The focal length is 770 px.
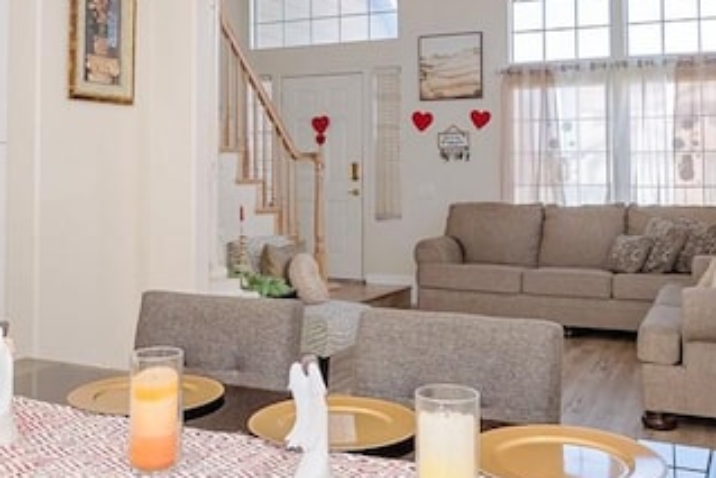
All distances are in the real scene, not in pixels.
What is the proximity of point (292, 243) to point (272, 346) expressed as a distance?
3680 millimetres

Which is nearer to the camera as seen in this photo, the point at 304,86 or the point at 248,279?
the point at 248,279

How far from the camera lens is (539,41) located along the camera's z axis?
7.22 m

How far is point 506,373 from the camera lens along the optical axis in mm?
1596

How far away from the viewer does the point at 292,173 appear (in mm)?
5528

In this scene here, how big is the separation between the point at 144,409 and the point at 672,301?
164 inches

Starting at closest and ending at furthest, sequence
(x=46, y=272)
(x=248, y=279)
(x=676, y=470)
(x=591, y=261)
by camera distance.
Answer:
(x=676, y=470) → (x=46, y=272) → (x=248, y=279) → (x=591, y=261)

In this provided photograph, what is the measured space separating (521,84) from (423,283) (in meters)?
2.19

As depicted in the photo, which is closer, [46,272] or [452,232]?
[46,272]

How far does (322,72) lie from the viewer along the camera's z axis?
812 cm

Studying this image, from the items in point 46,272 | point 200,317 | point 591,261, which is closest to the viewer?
point 200,317

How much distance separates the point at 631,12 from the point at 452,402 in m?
6.71

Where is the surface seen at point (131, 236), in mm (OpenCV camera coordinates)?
(-994, -16, 3376)

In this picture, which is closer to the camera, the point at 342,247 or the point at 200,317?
the point at 200,317

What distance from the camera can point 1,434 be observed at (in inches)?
50.9

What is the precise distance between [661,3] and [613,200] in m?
1.79

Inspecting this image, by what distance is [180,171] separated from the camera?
335 centimetres

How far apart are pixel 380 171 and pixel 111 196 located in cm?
491

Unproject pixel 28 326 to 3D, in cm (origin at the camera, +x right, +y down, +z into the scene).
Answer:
(-125, 32, 294)

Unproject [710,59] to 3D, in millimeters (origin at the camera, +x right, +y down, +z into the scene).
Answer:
(2977, -1529, 6476)

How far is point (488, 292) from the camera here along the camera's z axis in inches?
249

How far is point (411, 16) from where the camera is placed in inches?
303

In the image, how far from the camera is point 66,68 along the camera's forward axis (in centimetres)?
298
